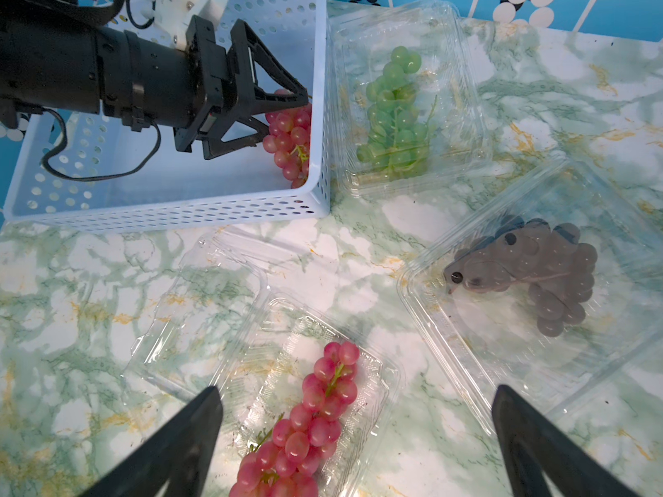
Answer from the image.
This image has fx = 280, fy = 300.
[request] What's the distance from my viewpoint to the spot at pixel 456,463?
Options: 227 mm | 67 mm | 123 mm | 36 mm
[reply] 227 mm
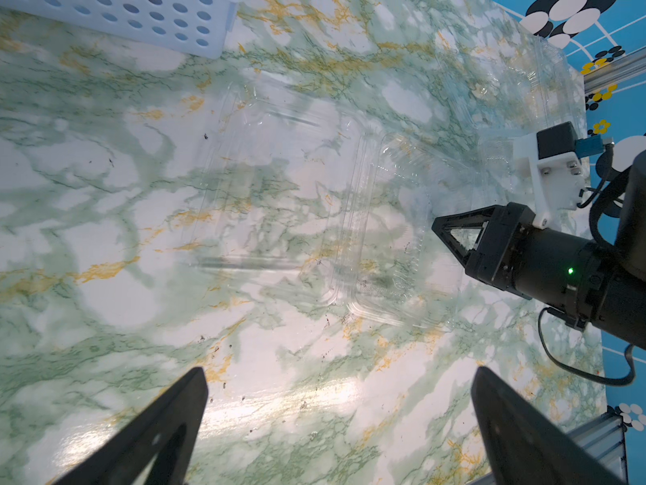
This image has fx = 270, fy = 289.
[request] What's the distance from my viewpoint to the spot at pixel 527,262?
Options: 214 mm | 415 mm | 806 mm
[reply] 214 mm
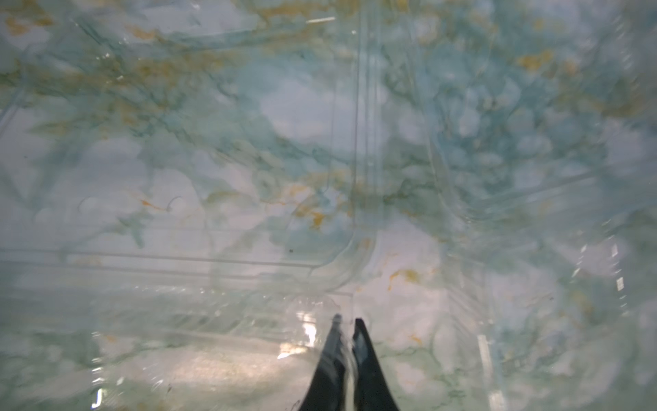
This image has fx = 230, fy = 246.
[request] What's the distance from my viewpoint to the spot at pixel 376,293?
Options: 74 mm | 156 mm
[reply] 156 mm
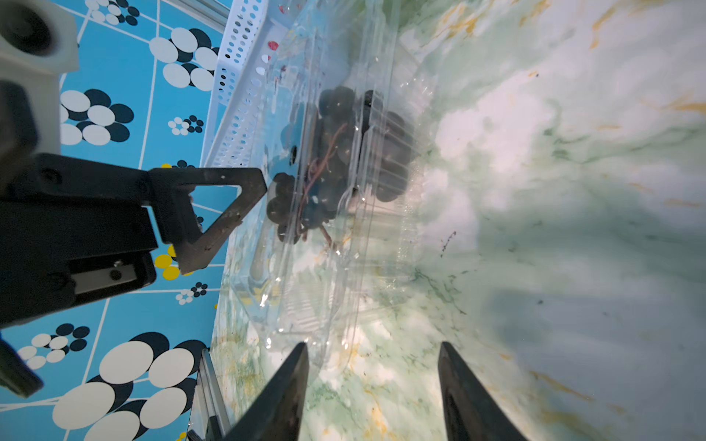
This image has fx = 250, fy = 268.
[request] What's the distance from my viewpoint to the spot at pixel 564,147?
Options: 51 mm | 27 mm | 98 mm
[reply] 98 mm
